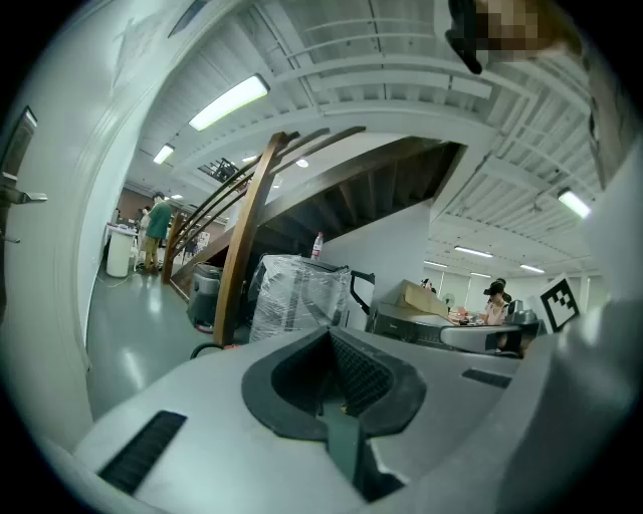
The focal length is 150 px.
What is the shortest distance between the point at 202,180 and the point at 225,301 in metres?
4.044

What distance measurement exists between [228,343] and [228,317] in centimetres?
31.5

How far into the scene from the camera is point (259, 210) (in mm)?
1388

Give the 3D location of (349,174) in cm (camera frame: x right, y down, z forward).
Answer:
(21.1, -70.1, 119.2)

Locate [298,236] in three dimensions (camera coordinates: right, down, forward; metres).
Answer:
(-0.353, -0.274, 2.067)

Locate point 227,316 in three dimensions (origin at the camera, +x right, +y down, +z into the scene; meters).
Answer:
(-0.925, 0.582, 1.250)

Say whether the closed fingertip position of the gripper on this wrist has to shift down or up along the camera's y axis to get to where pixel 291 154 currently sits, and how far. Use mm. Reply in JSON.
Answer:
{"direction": "up", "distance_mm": 1102}

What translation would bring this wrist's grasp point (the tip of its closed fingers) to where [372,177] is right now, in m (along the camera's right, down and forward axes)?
(0.440, -0.796, 1.183)

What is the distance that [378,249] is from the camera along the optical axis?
2294 mm

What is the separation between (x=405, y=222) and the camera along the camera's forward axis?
2.222 m

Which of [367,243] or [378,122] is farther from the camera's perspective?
[367,243]

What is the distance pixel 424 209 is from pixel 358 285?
1.719m

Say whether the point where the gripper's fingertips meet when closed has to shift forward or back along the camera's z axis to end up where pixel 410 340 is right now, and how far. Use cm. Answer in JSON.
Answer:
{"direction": "forward", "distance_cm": 66.3}

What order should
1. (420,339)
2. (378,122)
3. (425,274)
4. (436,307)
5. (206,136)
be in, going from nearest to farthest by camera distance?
(420,339) < (378,122) < (436,307) < (206,136) < (425,274)

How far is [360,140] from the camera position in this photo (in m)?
1.465

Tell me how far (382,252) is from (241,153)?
2816mm

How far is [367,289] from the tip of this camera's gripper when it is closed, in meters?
1.770

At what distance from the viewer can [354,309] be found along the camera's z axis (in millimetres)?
1686

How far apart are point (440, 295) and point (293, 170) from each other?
18.070 ft

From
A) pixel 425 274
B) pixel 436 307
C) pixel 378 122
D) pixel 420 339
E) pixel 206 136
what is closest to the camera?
pixel 420 339

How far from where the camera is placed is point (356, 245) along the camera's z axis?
238.4 cm

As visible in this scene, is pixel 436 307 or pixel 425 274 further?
pixel 425 274

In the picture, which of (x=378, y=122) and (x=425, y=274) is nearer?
(x=378, y=122)

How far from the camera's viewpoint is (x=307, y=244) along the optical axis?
94.10 inches

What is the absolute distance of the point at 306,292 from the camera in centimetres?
102.2

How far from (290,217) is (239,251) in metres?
0.591

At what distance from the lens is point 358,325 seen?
1.671m
